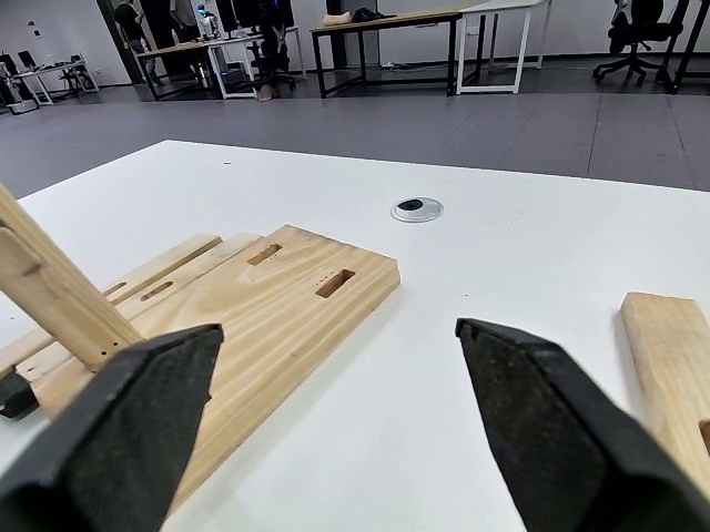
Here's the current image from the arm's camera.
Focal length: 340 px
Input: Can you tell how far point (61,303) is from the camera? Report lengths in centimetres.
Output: about 15.5 cm
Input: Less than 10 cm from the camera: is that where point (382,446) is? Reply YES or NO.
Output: NO
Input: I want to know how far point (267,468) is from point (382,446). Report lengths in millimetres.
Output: about 60 mm
